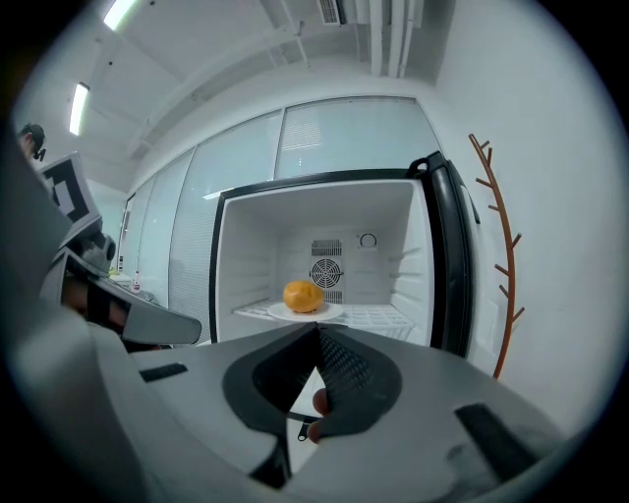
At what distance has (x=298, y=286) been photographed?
0.903 feet

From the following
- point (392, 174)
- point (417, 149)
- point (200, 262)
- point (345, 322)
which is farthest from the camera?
point (200, 262)

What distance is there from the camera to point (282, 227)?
0.448 metres

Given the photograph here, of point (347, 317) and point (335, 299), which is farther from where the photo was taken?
point (335, 299)

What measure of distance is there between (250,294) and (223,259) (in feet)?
0.395

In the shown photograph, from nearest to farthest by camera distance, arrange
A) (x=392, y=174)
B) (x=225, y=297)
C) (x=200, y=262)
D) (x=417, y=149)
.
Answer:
1. (x=392, y=174)
2. (x=225, y=297)
3. (x=417, y=149)
4. (x=200, y=262)

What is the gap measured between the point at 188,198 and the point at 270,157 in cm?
89.2

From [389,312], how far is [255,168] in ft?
3.623

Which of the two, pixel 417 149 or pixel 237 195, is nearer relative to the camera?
pixel 237 195

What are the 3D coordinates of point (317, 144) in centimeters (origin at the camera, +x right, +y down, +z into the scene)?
(2.0, -66.4, 83.0)

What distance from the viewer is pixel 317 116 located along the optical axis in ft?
2.860

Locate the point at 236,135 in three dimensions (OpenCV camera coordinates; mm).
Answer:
(-706, -1028, 1046)

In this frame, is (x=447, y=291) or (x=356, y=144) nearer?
(x=447, y=291)

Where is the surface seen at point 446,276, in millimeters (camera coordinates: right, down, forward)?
(176, 37, 157)

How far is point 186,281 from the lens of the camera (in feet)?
3.125

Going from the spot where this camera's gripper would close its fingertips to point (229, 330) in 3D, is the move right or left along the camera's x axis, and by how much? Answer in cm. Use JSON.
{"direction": "left", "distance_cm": 17.4}

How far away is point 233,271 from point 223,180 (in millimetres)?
1042

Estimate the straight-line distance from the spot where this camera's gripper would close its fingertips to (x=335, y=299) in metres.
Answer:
0.322

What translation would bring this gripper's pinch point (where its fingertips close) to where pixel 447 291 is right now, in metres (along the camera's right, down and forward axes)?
(0.182, 0.003, 0.046)

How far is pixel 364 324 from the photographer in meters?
0.232

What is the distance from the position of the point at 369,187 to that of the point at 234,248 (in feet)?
0.963

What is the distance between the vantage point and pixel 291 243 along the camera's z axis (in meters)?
0.458

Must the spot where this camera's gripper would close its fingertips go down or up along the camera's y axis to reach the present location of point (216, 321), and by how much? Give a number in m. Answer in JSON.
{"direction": "down", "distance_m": 0.093}

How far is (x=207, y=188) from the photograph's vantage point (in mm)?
1016

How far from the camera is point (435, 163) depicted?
16.2cm

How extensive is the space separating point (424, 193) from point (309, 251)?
0.326 meters

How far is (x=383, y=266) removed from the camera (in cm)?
38.5
